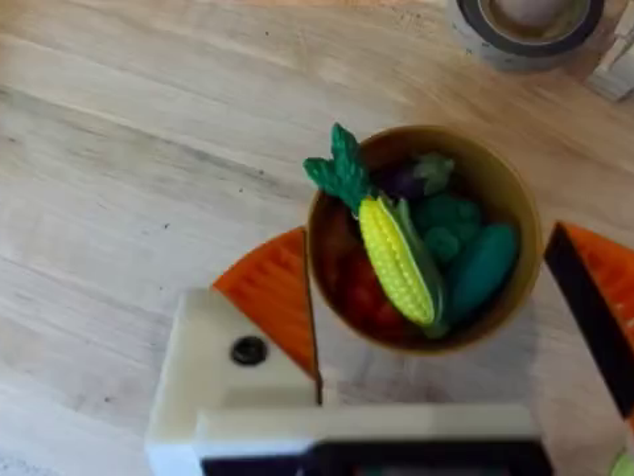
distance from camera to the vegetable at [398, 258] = 0.288 metres
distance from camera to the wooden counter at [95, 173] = 0.422 metres
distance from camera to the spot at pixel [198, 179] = 0.417 metres
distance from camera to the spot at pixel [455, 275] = 0.318 metres
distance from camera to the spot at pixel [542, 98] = 0.423 metres
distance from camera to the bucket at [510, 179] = 0.310 metres
